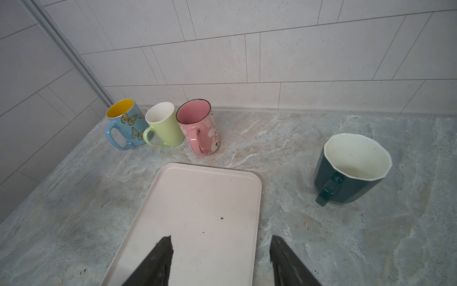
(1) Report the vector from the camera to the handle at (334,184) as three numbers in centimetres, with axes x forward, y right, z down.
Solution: (23.4, 16.7, 4.1)
